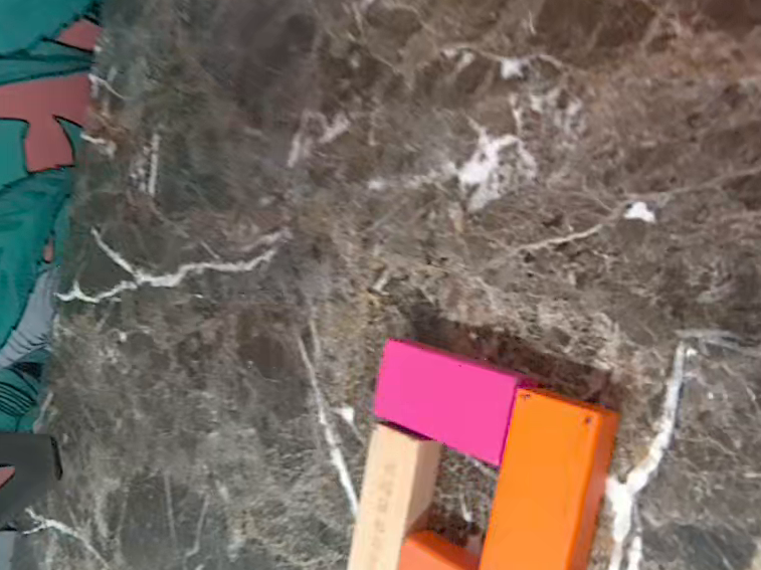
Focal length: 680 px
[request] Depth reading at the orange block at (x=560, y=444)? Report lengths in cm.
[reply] 20.7
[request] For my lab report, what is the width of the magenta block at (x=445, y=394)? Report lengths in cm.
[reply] 2.9
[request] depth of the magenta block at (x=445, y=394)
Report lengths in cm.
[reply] 23.8
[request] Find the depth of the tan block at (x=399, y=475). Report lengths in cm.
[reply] 25.0
